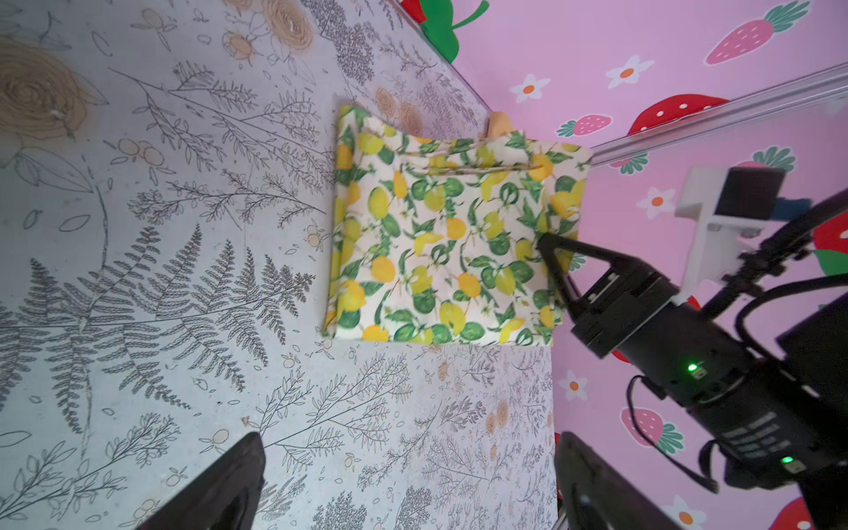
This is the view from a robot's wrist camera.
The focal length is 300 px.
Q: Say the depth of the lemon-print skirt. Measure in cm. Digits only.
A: 29.1
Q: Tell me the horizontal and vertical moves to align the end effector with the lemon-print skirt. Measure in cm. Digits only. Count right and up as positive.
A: (+3.1, +1.0)
